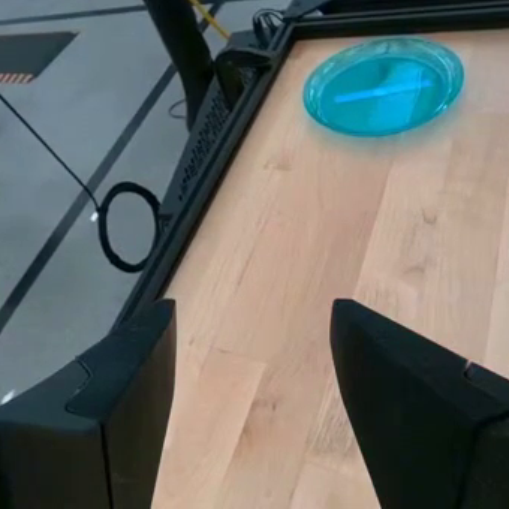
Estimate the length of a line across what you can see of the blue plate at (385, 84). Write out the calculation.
True size ≈ 15.4 cm
Opposite edges: (307, 110), (460, 64)
Size in pixels = √((460 - 307)² + (110 - 64)²) = 160 px
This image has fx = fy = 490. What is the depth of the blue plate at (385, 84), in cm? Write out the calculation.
Depth = focal length · true size / size in pixels = 490 · 15.4 / 160 = 47.2 cm
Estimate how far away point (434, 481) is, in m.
0.067
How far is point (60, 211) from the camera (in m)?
1.969
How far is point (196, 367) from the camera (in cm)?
37.6
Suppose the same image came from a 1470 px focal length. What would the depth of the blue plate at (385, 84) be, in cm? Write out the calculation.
Depth = focal length · true size / size in pixels = 1470 · 15.4 / 160 = 141.5 cm
